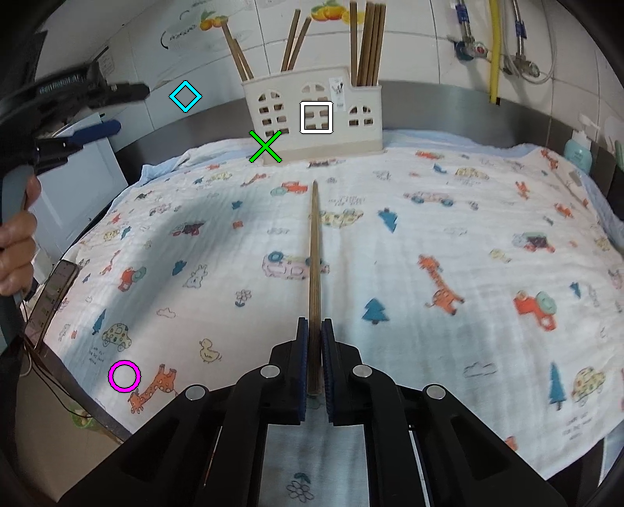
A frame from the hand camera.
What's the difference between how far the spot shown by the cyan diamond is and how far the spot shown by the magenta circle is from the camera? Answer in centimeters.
The depth offset of the spot shown by the cyan diamond relative to the spot shown by the magenta circle is 25.9 cm.
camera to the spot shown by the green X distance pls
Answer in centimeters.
The camera sees the spot shown by the green X at a depth of 33.0 cm.
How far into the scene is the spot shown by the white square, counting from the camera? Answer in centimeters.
The spot shown by the white square has a depth from the camera of 29.0 cm.
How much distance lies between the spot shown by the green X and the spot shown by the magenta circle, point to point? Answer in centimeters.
The direct distance between the spot shown by the green X and the spot shown by the magenta circle works out to 34.3 cm.
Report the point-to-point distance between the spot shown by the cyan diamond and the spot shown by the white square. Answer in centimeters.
Straight-line distance, the spot shown by the cyan diamond to the spot shown by the white square: 35.4 cm.
